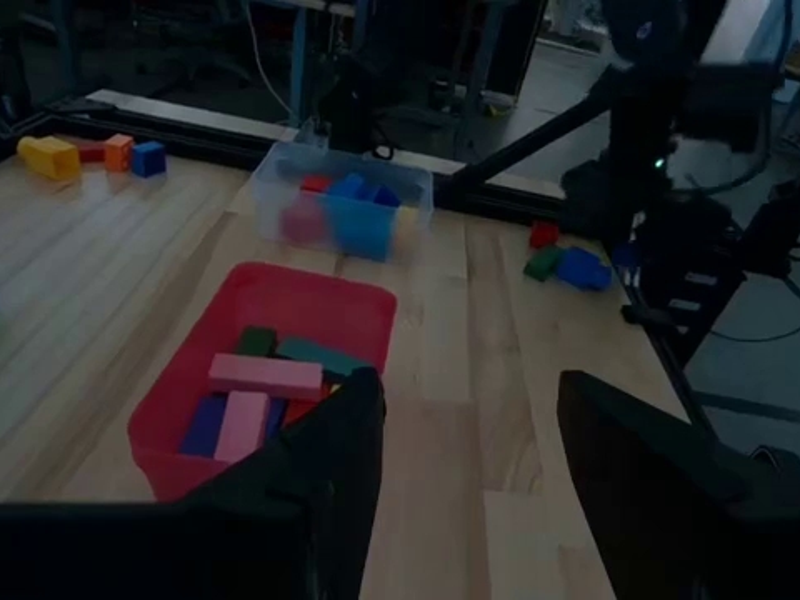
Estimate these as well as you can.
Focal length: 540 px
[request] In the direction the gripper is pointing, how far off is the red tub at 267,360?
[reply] ~25.0 centimeters
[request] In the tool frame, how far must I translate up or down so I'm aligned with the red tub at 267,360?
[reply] down by 11.3 centimeters
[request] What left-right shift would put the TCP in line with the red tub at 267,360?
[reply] left by 12.6 centimeters
